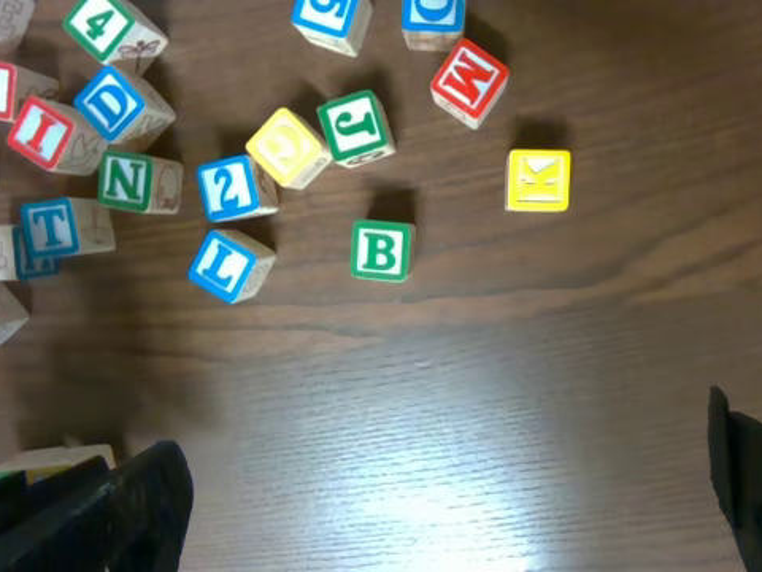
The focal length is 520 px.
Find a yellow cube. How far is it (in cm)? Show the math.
Location: (537, 167)
Edges: (507, 179), (569, 182)
Size in pixels = √((569 - 507)² + (182 - 179)²) = 62 px
True size ≈ 3.1 cm
Depth = focal length · true size / size in pixels = 520 · 3.1 / 62 = 26.0 cm
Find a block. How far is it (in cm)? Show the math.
Location: (234, 264)
Edges: (216, 294), (247, 237)
Size in pixels = √((247 - 216)² + (294 - 237)²) = 65 px
True size ≈ 3.5 cm
Depth = focal length · true size / size in pixels = 520 · 3.5 / 65 = 28.0 cm
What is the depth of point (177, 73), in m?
0.297
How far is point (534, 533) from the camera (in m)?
0.314
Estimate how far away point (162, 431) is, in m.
0.323
